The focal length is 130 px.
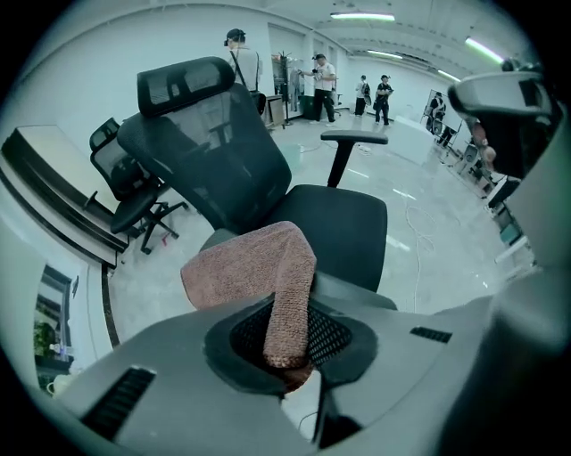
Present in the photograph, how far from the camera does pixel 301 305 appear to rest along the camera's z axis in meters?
0.077

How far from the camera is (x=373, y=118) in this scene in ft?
12.195

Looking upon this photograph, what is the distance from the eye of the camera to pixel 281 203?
0.613m

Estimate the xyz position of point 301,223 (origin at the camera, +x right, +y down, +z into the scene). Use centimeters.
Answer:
(5.6, -1.4, 50.9)

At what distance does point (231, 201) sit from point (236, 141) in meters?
0.222

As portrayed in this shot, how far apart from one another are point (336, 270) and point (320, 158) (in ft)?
6.024

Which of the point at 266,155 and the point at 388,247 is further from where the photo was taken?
the point at 388,247

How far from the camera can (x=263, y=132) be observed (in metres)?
0.492

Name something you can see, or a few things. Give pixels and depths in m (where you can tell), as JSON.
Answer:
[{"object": "cloth", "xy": [285, 295]}, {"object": "armrest", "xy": [355, 138], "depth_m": 0.397}]

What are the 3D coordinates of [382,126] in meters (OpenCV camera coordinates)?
(2.899, -3.060, 2.994)

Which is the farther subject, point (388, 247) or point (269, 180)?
point (388, 247)

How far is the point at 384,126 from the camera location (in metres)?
3.000

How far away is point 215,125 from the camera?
355 millimetres

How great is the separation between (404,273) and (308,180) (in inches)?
51.69

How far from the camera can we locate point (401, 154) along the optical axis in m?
1.883

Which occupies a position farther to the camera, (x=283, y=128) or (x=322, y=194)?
(x=283, y=128)

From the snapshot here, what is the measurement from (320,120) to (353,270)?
13.637 ft

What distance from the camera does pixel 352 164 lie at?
1.652 metres
